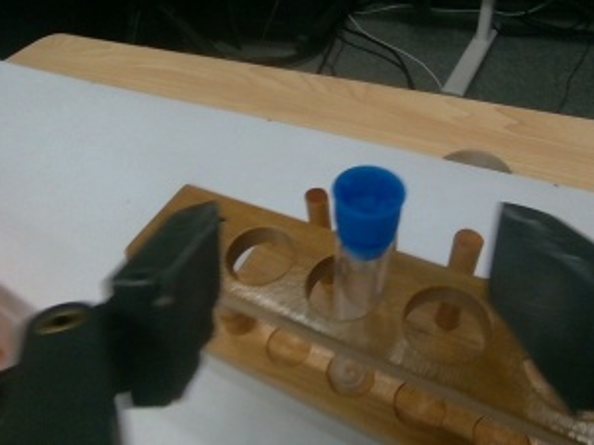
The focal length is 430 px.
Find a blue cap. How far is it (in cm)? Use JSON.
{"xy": [369, 191], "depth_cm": 9.6}
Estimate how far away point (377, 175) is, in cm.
9.8
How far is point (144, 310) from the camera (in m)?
0.07
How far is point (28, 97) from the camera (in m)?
0.40
